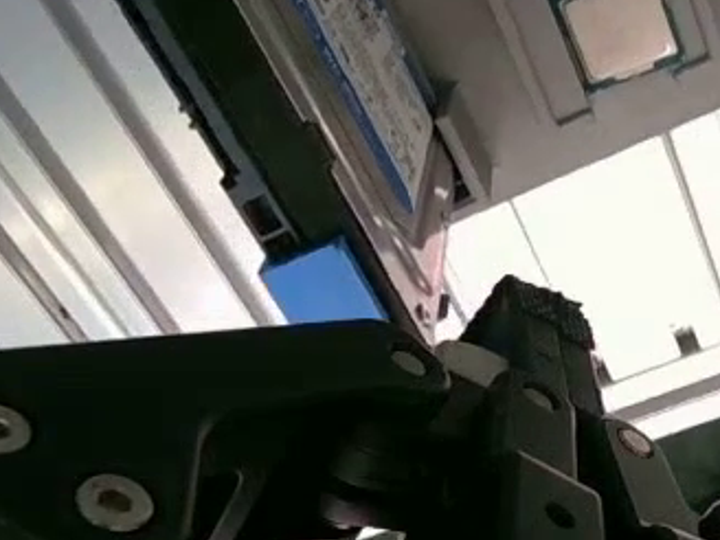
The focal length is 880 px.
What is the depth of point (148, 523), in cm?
7.2
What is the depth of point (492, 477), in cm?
9.8
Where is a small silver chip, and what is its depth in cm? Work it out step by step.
Pixel: (617, 16)
Opposite edges: (572, 41), (665, 10)
Apparent size = √((665 - 572)² + (41 - 10)²) = 98 px
Physical size ≈ 3.2 cm
Depth = focal length · physical size / apparent size = 880 · 3.2 / 98 = 28.7 cm
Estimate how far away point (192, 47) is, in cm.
16.2
